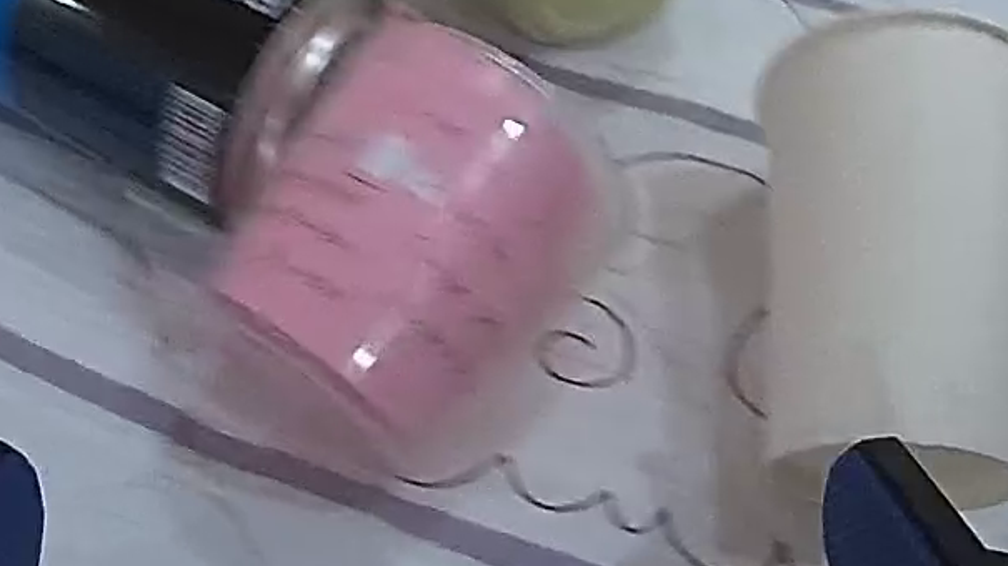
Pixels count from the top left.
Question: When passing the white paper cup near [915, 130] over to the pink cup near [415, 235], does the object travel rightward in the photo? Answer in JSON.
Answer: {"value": "no"}

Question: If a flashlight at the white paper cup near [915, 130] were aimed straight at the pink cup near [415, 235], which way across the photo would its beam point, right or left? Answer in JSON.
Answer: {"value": "left"}

